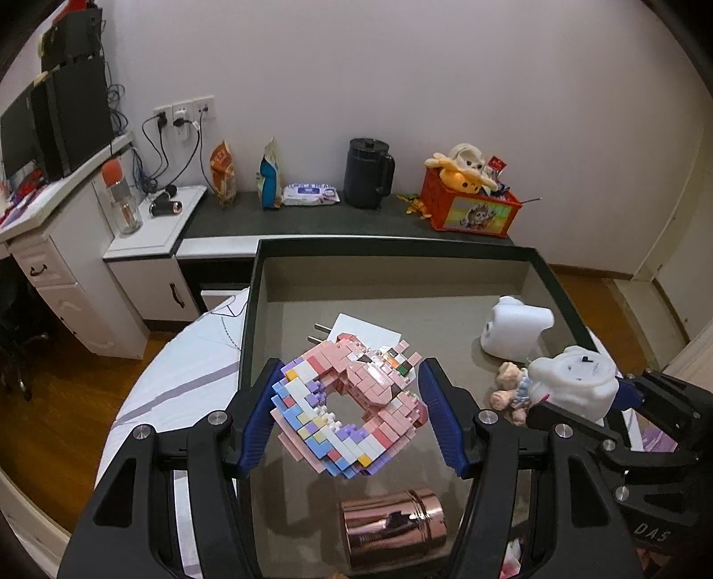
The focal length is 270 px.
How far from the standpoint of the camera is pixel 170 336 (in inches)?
38.34

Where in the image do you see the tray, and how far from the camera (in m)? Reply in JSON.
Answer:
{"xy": [396, 244], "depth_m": 0.232}

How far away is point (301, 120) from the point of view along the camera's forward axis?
79.6 cm

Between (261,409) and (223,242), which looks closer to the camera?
(261,409)

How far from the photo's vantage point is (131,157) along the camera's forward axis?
0.709 m

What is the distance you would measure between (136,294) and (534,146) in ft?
5.660

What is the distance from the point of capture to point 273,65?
630 mm

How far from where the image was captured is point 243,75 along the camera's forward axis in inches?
25.13

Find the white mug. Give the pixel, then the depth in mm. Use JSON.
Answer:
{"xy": [512, 327], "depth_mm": 193}

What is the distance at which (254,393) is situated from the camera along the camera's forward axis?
0.088 metres

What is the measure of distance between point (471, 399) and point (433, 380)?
0.018m

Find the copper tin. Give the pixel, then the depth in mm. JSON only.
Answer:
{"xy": [392, 527], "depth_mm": 99}

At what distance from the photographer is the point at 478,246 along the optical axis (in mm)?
243

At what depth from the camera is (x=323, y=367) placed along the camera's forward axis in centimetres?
9.7

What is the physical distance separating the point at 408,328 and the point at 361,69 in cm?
87.7

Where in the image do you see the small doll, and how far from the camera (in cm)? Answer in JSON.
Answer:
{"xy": [510, 392], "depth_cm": 18.2}

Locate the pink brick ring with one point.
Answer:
(350, 408)

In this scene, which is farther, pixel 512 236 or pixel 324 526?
pixel 512 236

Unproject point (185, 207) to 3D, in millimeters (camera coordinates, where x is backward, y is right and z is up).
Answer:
(-803, -573, 300)

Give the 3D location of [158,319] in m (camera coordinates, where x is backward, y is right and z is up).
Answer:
(-0.913, -0.772, -0.107)

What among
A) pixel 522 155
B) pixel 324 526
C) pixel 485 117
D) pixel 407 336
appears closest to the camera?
pixel 324 526

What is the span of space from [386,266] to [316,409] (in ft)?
0.578
